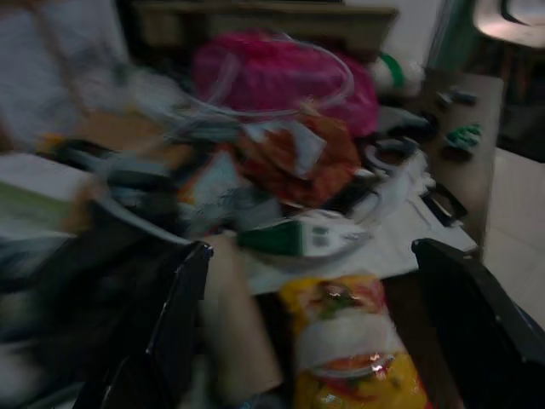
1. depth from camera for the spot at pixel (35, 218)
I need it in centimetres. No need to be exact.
26
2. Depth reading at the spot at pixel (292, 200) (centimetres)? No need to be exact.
31
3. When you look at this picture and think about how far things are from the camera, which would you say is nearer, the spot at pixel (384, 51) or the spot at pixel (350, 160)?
spot at pixel (350, 160)
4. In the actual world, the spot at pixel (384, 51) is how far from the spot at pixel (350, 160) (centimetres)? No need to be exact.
29
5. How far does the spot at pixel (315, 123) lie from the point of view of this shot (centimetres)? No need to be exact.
29
